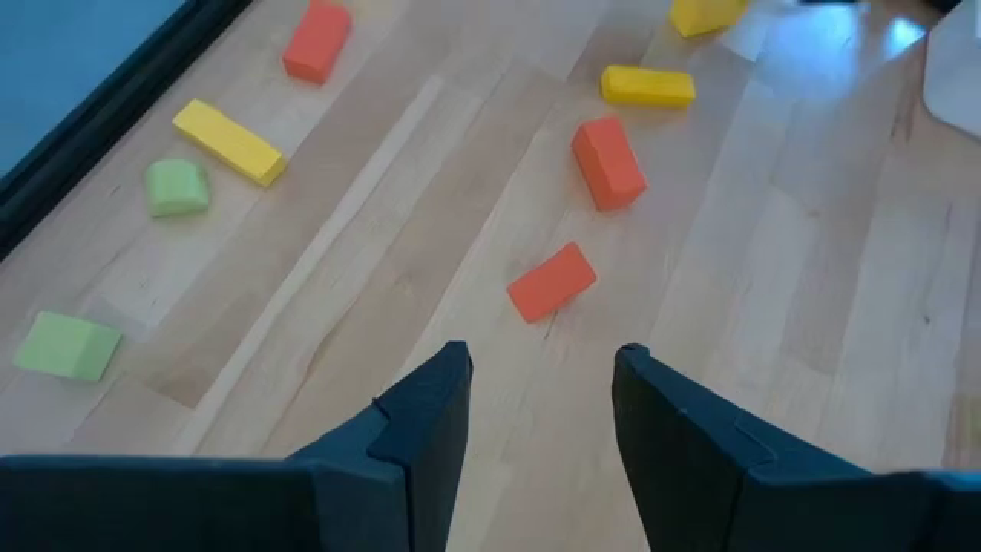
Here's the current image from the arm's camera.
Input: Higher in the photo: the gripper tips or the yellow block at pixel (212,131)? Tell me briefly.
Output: The yellow block at pixel (212,131) is higher in the photo.
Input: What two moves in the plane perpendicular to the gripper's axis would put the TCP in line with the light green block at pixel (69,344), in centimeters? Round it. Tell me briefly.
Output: It's 24 cm to the left and 7 cm down.
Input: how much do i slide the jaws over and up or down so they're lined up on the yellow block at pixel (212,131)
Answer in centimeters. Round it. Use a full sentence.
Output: The alignment correction needed for the yellow block at pixel (212,131) in the end effector's frame is 20 cm to the left and 4 cm up.
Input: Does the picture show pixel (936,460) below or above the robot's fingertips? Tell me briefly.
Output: Pixel (936,460) appears below the robot's fingertips in the picture.
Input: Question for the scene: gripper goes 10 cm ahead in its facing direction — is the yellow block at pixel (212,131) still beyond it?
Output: Yes.
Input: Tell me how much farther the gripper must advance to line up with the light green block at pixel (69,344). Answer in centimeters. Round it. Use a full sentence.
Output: Only counting the approach direction, the light green block at pixel (69,344) is forward of the fingertip plane by 14 cm.
